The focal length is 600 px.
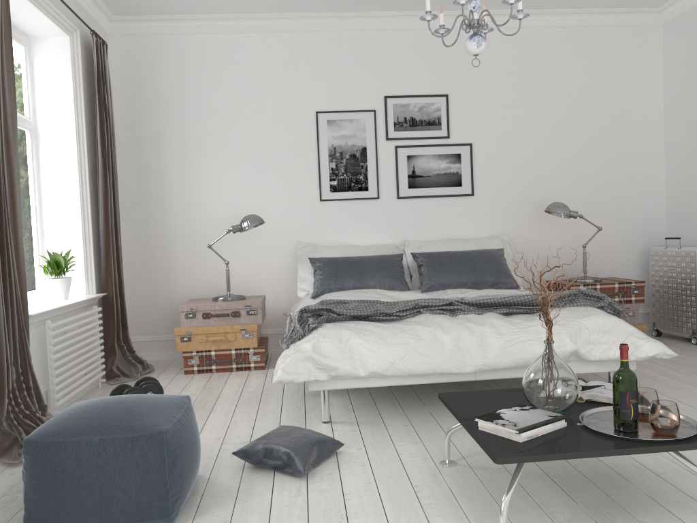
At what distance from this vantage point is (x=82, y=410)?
2.34m

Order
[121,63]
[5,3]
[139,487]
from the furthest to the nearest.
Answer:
1. [121,63]
2. [5,3]
3. [139,487]

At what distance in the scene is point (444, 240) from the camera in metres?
5.37

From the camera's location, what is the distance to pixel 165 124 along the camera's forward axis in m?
5.38

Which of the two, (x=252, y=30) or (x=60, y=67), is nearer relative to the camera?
(x=60, y=67)

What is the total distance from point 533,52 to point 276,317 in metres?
3.42

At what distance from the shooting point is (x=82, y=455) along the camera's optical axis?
2.13 m

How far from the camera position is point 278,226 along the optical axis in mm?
5493

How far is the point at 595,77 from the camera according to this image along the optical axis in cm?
567

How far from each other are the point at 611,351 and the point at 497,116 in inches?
117

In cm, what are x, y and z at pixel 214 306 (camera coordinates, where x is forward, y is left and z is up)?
(476, 106, -36)

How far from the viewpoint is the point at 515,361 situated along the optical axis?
3.26m

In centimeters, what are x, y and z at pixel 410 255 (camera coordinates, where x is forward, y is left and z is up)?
(537, -55, 6)

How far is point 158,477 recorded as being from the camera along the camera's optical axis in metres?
2.18

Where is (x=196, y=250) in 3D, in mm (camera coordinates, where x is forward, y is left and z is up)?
(5442, 1372, 101)

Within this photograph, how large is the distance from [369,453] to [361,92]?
3601 millimetres

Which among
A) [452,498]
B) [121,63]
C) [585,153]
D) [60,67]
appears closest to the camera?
[452,498]

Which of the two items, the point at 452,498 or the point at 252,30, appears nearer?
the point at 452,498

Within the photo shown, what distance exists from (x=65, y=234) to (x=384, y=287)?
8.14 feet

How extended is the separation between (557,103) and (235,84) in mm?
2981

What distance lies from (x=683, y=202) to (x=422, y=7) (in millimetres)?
2957

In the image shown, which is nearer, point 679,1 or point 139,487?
point 139,487

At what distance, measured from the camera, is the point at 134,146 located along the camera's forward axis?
17.6ft
